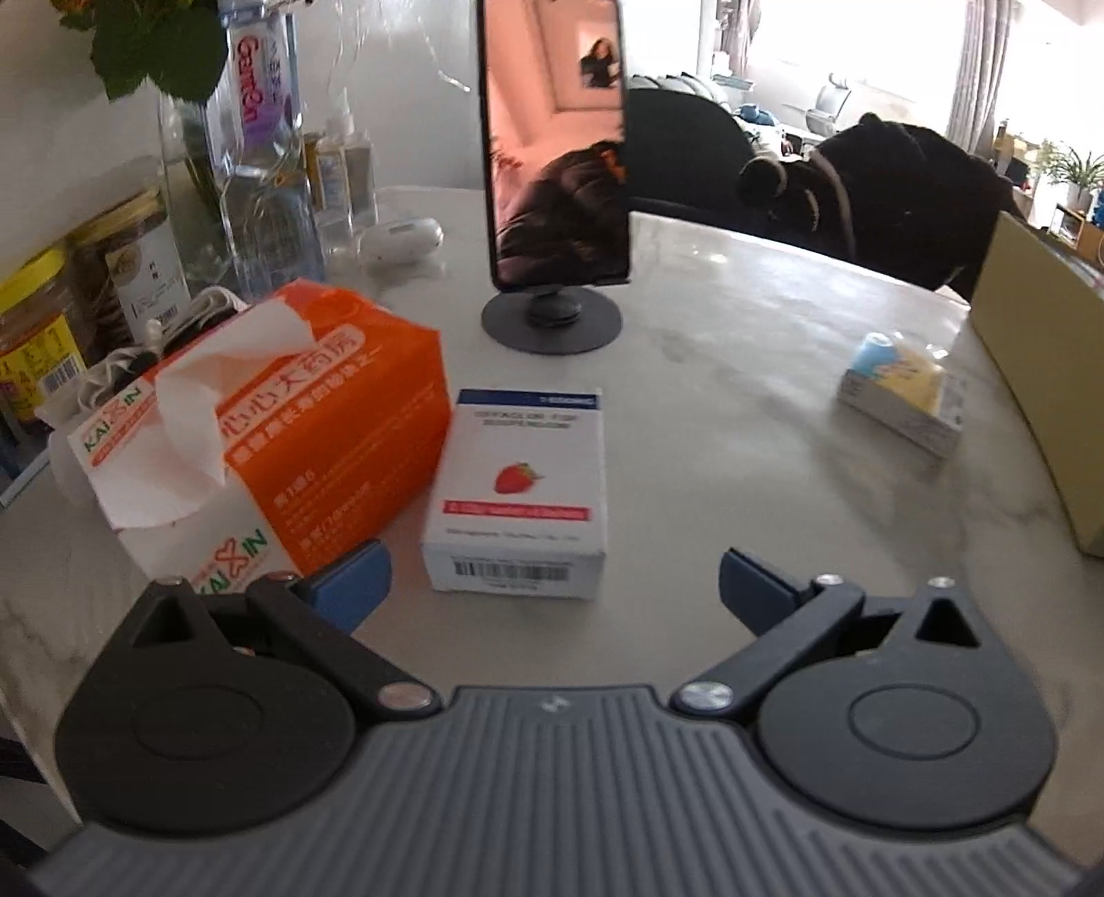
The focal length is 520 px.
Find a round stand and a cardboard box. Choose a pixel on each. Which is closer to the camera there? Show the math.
Round stand: pixel (573, 319), depth ~ 30.9 cm
Cardboard box: pixel (515, 521), depth ~ 16.3 cm
Compare the depths: 16.3 < 30.9
Closer: cardboard box
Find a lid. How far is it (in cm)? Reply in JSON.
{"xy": [139, 207], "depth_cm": 22.6}
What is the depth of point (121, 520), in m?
0.094
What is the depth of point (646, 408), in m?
0.255
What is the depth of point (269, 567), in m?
0.139
